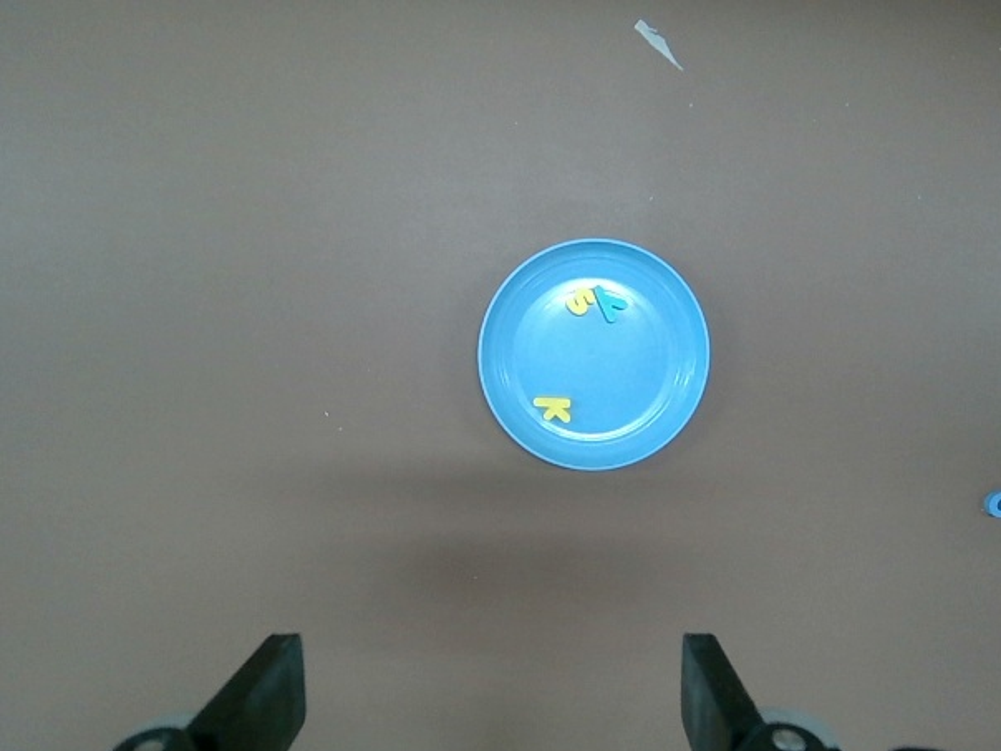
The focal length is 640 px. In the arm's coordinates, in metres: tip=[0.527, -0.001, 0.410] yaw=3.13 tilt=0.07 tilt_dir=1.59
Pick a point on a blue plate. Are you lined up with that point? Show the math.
Blue plate: at (594, 344)
Where the gripper would land: (522, 405)
Gap right in the picture ≈ 0.064 m
Gap up in the picture ≈ 0.053 m
Picture right, in the arm's axes = (cos(yaw), sin(yaw)) = (cos(3.13), sin(3.13)) = (-1.000, 0.012)
Picture up, in the arm's axes = (-sin(yaw), cos(yaw)) = (-0.012, -1.000)
Move = gap right × picture right + gap up × picture up = 0.064 × (-1.000, 0.012) + 0.053 × (-0.012, -1.000) = (-0.065, -0.052) m
Target = tip + move = (0.527, -0.001) + (-0.065, -0.052) = (0.462, -0.053) m
Distance to move = √((-0.065)² + (-0.052)²) = 0.083 m
Lined up (within 0.02 m)? 0.083 ≥ 0.02, so no
